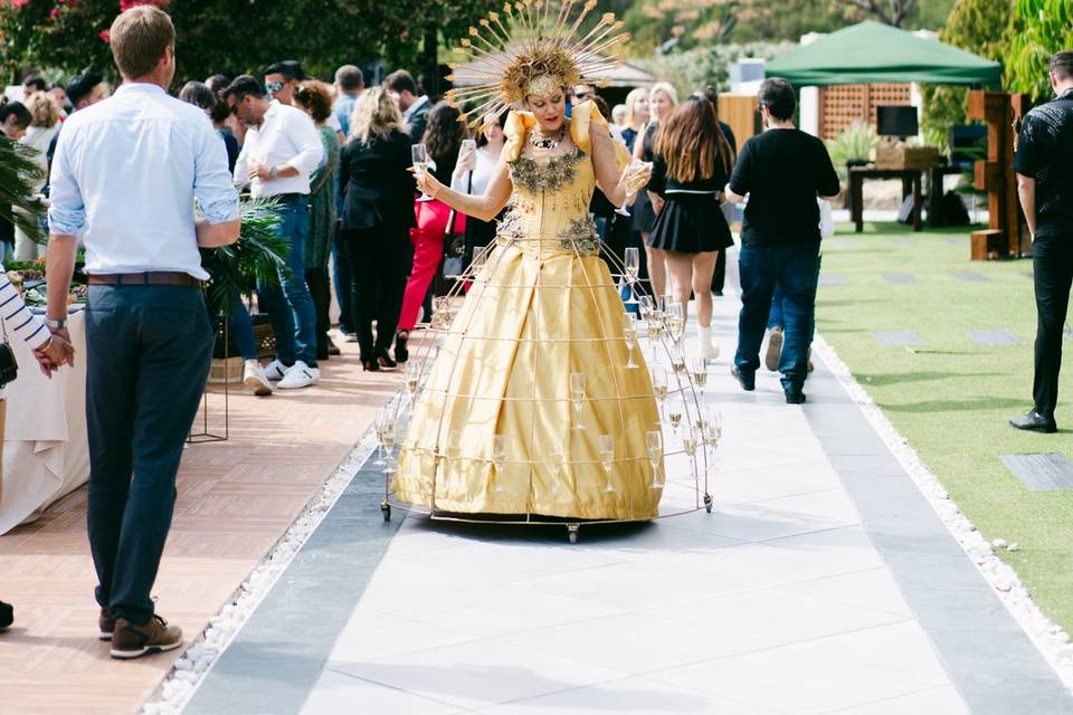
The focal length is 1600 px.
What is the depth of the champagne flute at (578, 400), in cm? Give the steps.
Endpoints: (577, 372), (577, 429)
Physical span: about 23.2 cm
Span in pixels = 429 - 372 = 57 px
Distance = focal length * physical span / span in pixels = 1600 * 23.2 / 57 = 651.2 cm
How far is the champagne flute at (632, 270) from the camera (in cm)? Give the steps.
Endpoints: (631, 247), (631, 287)
Physical span: about 17.6 cm
Span in pixels = 287 - 247 = 40 px
Distance = focal length * physical span / span in pixels = 1600 * 17.6 / 40 = 704.0 cm
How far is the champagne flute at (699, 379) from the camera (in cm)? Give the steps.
Endpoints: (700, 357), (697, 396)
Physical span: about 17.3 cm
Span in pixels = sqrt((700 - 697)^2 + (396 - 357)^2) = 39 px
Distance = focal length * physical span / span in pixels = 1600 * 17.3 / 39 = 709.7 cm
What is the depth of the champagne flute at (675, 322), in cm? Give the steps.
Endpoints: (675, 302), (675, 343)
Physical span: about 18.2 cm
Span in pixels = 343 - 302 = 41 px
Distance = focal length * physical span / span in pixels = 1600 * 18.2 / 41 = 710.2 cm
